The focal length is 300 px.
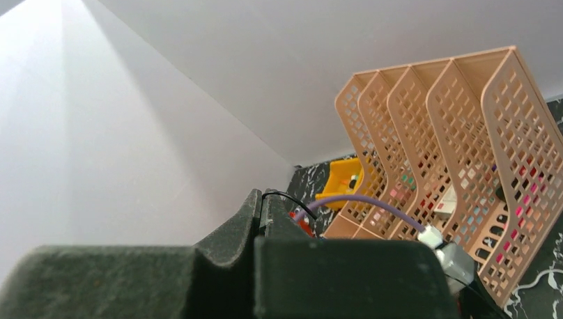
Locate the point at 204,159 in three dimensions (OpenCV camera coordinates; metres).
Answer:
(-0.254, -0.001, 0.995)

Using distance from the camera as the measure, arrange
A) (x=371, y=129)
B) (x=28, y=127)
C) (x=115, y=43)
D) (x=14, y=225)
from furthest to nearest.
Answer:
(x=115, y=43), (x=28, y=127), (x=14, y=225), (x=371, y=129)

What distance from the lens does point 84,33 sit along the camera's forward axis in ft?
2.768

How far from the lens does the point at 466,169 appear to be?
0.486m

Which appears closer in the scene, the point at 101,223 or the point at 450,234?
the point at 450,234

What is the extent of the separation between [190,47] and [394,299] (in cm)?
99.0

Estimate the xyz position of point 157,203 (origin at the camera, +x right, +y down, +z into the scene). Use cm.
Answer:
(-36.4, 12.9, 87.9)

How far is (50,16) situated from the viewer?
31.55 inches

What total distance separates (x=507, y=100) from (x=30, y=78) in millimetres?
997

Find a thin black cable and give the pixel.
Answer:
(290, 198)

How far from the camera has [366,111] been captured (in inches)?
23.10

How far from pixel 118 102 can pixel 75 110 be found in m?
0.109

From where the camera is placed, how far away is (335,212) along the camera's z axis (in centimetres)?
85.0

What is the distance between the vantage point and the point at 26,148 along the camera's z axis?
71.6cm

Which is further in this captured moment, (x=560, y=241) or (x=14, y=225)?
(x=14, y=225)

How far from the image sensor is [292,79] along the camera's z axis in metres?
0.861

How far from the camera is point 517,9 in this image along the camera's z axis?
52.7cm

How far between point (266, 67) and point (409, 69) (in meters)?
0.454
